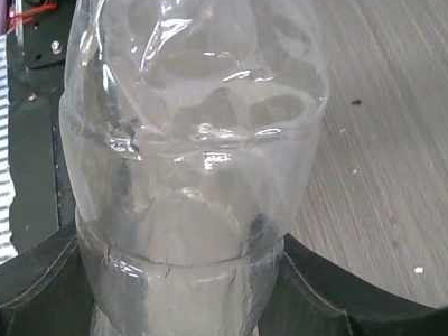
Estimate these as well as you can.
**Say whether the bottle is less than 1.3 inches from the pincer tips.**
no

